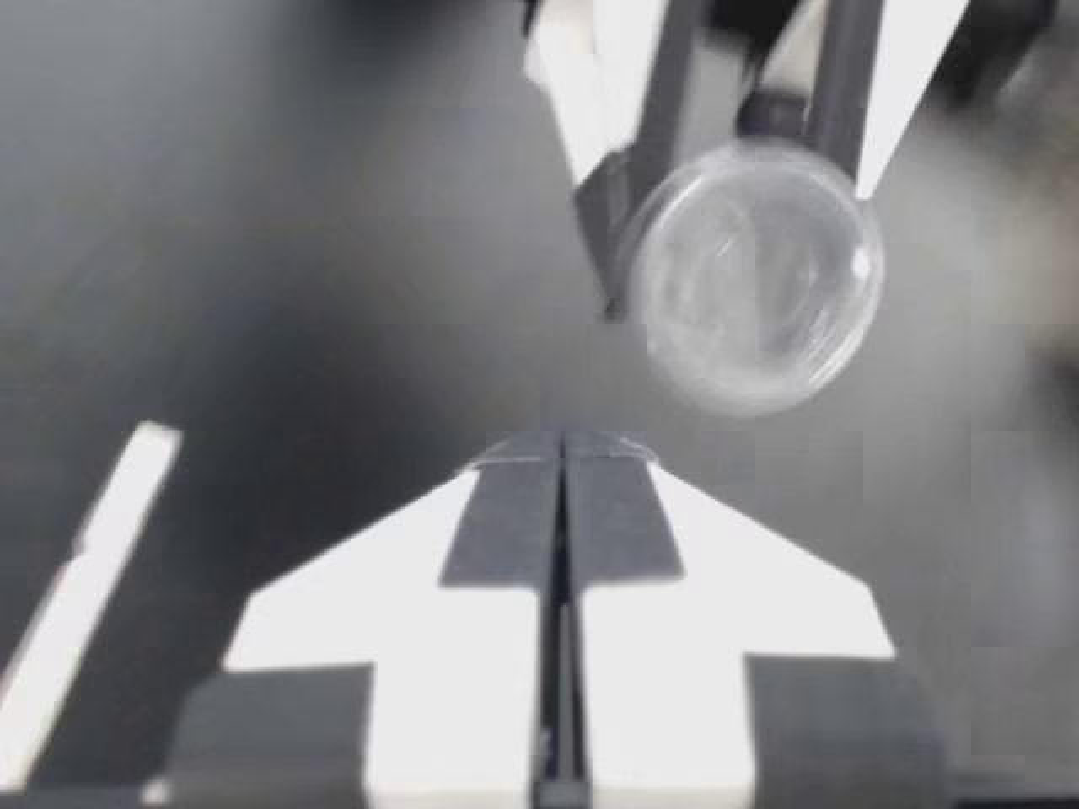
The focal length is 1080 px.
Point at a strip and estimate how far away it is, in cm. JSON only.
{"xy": [85, 582], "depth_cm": 21.7}
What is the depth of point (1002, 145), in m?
0.596
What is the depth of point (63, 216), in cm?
26.3
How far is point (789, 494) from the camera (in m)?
0.350
